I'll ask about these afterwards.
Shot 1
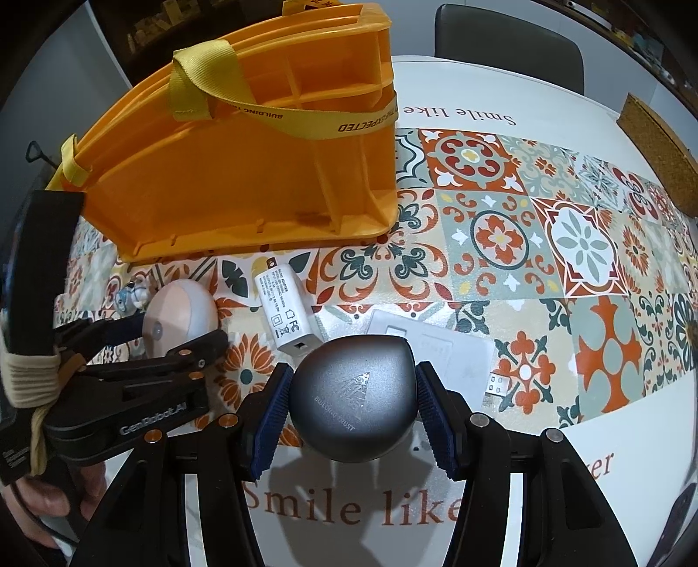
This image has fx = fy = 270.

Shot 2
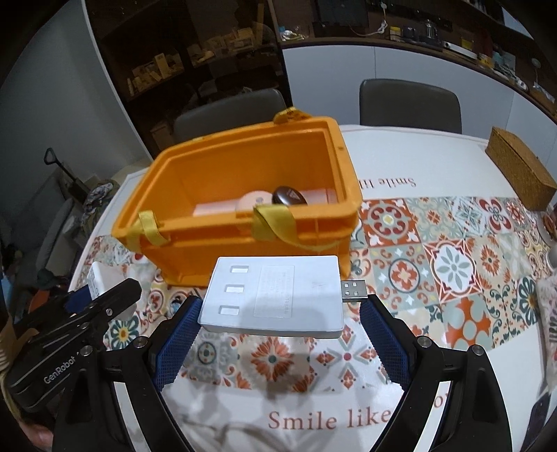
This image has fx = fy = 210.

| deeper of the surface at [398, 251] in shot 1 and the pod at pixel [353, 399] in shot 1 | the surface at [398, 251] in shot 1 |
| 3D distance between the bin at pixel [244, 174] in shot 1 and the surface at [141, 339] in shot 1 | 18cm |
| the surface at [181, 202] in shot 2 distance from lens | 36cm |
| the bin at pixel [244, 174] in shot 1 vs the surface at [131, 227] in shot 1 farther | the surface at [131, 227] in shot 1 |
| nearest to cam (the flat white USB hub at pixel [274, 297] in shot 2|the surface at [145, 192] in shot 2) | the flat white USB hub at pixel [274, 297] in shot 2 |
